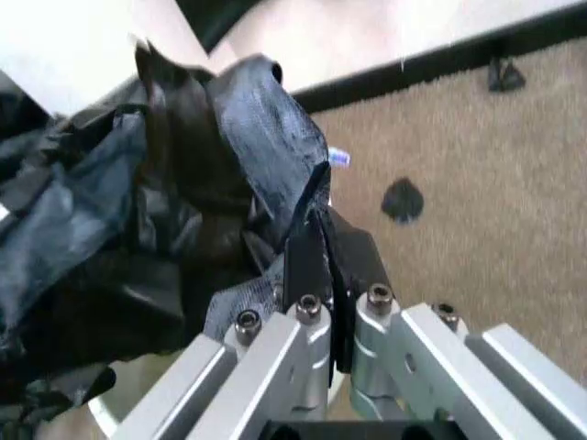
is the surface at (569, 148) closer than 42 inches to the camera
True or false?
true
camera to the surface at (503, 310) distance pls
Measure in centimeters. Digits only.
39.2
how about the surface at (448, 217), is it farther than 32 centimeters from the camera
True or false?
true
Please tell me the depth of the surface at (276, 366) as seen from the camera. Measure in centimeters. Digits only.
6.8
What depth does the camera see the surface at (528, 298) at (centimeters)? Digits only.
38.7
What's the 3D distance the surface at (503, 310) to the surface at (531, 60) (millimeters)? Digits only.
341
